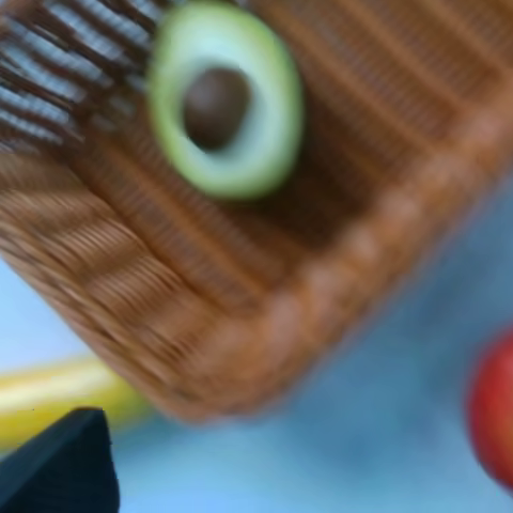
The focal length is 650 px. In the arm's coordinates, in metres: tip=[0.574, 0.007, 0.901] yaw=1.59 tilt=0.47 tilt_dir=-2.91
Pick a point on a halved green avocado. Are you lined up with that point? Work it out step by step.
Halved green avocado: at (224, 84)
Going straight down, the gripper lands at: (377, 344)
Error right in the image ≈ -0.062 m
Error up in the image ≈ 0.109 m
Image right, in the arm's axes = (cos(yaw), sin(yaw)) = (cos(1.59), sin(1.59)) = (-0.019, 1.000)
Image up, in the arm's axes = (-sin(yaw), cos(yaw)) = (-1.000, -0.019)
Move = error right × image right + error up × image up = -0.062 × (-0.019, 1.000) + 0.109 × (-1.000, -0.019) = (-0.108, -0.064) m
Target = tip + move = (0.574, 0.007) + (-0.108, -0.064) = (0.466, -0.057) m
Distance to move = √((-0.108)² + (-0.064)²) = 0.126 m
Lined up (within 0.02 m)? 0.126 ≥ 0.02, so no
